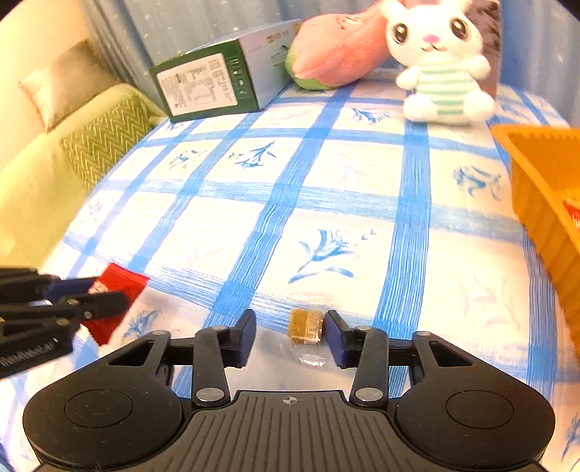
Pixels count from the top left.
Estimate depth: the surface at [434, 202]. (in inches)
8.1 in
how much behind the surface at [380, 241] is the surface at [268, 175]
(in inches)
3.0 in
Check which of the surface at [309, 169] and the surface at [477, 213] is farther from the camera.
the surface at [309, 169]
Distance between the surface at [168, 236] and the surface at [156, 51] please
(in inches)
44.9 in
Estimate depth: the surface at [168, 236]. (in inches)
10.1 in
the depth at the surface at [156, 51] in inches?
33.2 in
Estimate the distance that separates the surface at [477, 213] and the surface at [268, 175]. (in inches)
8.1 in
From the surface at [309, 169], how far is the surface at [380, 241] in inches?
4.4 in
